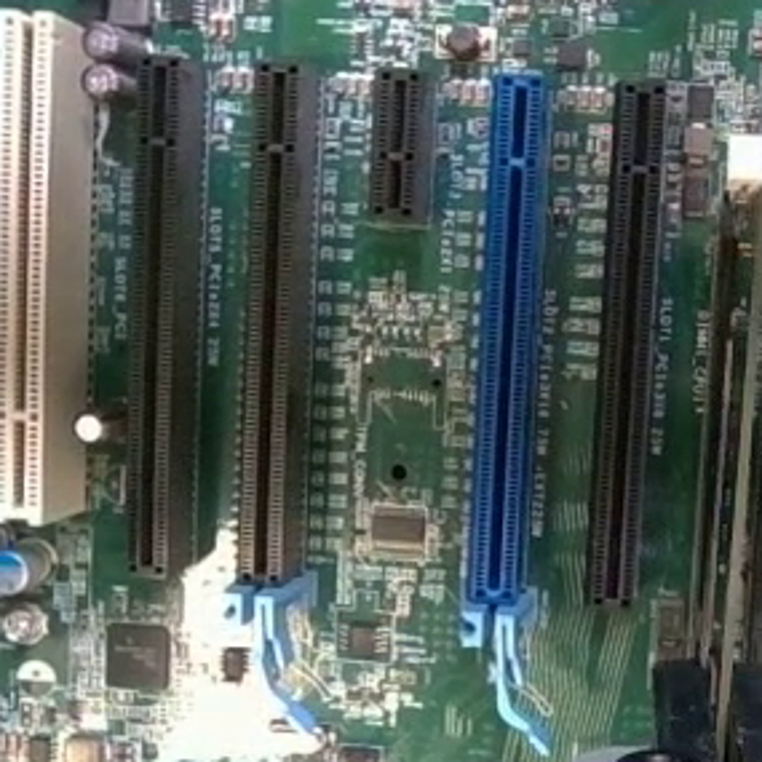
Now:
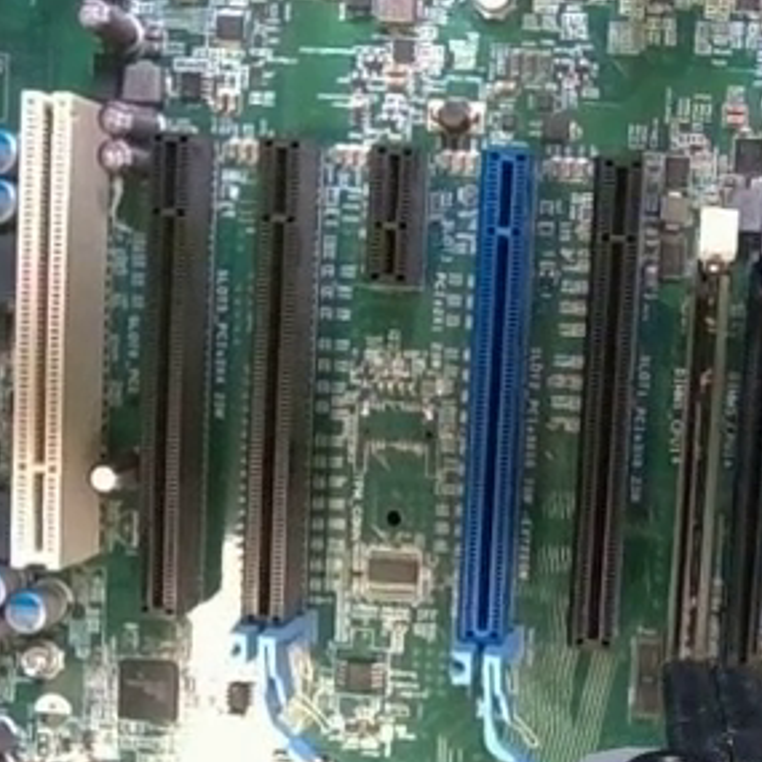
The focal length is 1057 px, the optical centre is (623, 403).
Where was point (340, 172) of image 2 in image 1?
[342, 102]
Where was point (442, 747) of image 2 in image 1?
[451, 716]
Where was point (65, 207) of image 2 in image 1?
[47, 135]
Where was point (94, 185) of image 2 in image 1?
[78, 115]
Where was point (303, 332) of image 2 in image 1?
[302, 274]
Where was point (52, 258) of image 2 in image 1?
[32, 190]
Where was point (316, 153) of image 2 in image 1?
[316, 82]
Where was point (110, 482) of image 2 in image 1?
[96, 433]
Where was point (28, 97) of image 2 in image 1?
[5, 17]
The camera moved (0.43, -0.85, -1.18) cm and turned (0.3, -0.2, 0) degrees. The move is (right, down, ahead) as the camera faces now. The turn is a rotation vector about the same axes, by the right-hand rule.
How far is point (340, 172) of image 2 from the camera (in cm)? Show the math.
In image 1: (342, 102)
Lens distortion: small
Corrected for the turn = (342, 102) rotated by (-0.3, 0.2, 0) degrees = (346, 108)
Shift in y = 108 − 172 = -64 px
Pixels from centre = 108 − 403 = -295 px
Depth = (focal length × move down − pixels from centre × move ahead) / shift = (1057 × (-0.85) − (-295) × (-1.18)) / (-64) = (-898.45 − 348.1) / (-64) = -1246.55 / (-64) = 19.5 cm
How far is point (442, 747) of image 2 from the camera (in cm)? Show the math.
In image 1: (451, 716)
Lens distortion: small
Corrected for the turn = (451, 716) rotated by (-0.3, 0.2, 0) degrees = (455, 722)
Shift in y = 722 − 747 = -25 px
Pixels from centre = 722 − 403 = 319 px
Depth = (focal length × move down − pixels from centre × move ahead) / shift = (1057 × (-0.85) − 319 × (-1.18)) / (-25) = (-898.45 − (-376.42)) / (-25) = -522.03 / (-25) = 20.9 cm
